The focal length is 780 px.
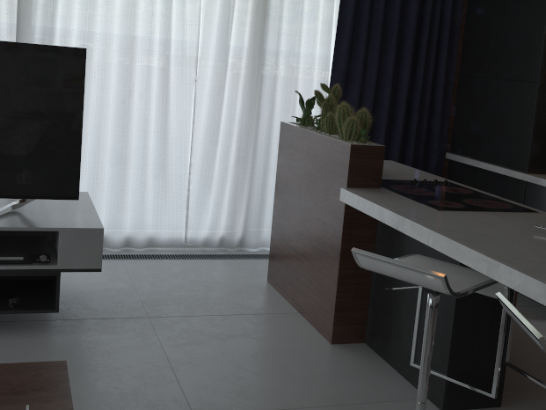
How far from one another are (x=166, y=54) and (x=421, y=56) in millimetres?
1801

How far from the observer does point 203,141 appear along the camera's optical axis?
5173 millimetres

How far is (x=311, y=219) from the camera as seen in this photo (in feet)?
13.2

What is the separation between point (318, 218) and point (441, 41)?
2.23m

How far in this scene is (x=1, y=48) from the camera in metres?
3.42

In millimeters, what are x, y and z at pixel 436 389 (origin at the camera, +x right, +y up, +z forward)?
(659, -740, 3140)

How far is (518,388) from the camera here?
3.38 meters

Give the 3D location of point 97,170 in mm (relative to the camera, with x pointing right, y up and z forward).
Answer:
(-1112, 222, 4958)

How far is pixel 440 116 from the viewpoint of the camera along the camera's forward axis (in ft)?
18.2

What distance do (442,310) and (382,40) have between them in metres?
2.75

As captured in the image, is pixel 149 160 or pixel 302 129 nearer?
pixel 302 129

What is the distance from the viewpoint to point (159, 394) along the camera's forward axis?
3060 mm

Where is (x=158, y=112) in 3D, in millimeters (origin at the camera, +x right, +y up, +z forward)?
(-736, 599, 5016)

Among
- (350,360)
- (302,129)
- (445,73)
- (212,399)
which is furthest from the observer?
(445,73)

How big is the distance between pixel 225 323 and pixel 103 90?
5.97 ft

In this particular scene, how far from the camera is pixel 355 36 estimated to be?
5293 millimetres

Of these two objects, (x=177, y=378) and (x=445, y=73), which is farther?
(x=445, y=73)

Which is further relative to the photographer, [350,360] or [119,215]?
[119,215]

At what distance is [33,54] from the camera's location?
3468 millimetres

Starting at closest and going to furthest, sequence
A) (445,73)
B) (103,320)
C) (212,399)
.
(212,399) < (103,320) < (445,73)

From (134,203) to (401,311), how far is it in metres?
2.28

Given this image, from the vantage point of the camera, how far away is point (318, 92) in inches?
157

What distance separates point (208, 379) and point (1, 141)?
140 cm
